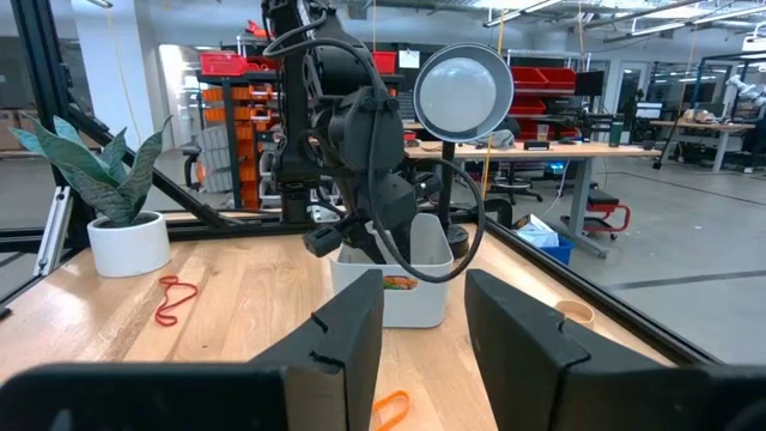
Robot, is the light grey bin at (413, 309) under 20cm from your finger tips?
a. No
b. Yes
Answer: a
